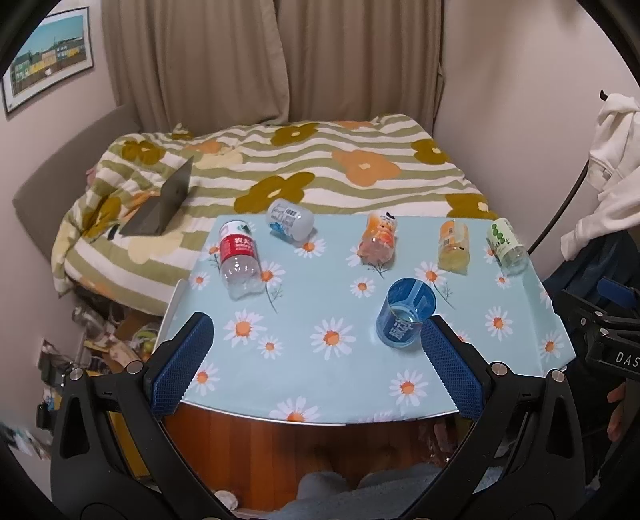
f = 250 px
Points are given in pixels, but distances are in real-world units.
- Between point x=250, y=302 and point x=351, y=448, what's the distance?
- ~83.2 centimeters
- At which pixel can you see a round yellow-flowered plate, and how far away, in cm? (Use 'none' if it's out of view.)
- none
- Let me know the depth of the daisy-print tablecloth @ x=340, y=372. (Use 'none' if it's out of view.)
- ~30.2 centimeters
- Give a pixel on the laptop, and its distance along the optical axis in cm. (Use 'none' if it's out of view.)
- x=162, y=206, 71.6 centimeters
